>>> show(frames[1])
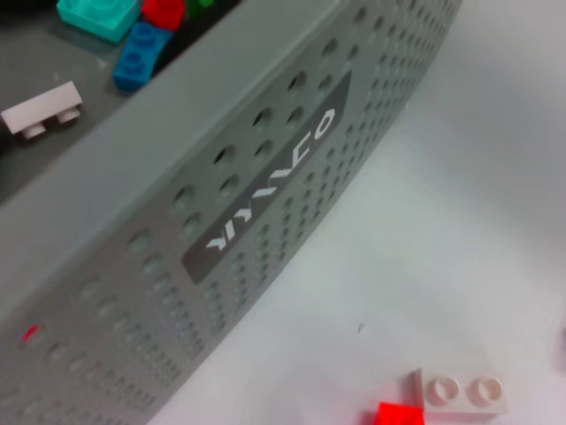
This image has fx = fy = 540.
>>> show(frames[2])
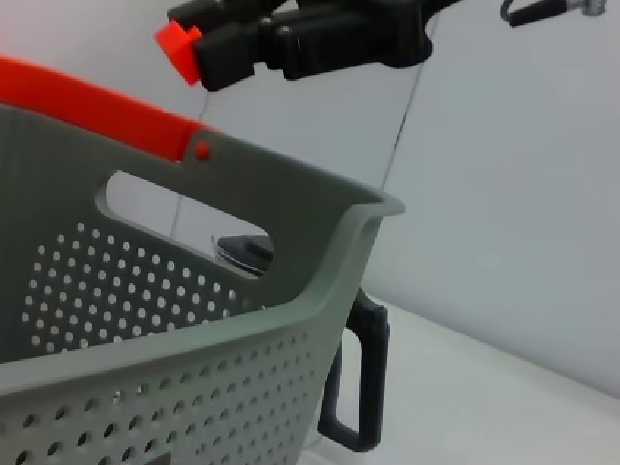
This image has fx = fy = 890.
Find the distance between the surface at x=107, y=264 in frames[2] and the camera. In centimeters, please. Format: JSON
{"result_cm": 47.2}

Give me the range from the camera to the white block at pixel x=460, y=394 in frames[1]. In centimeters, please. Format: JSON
{"result_cm": 19.8}

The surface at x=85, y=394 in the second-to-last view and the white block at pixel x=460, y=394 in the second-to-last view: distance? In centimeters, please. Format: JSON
{"result_cm": 13.9}

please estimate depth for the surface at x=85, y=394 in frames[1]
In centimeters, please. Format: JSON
{"result_cm": 11.3}

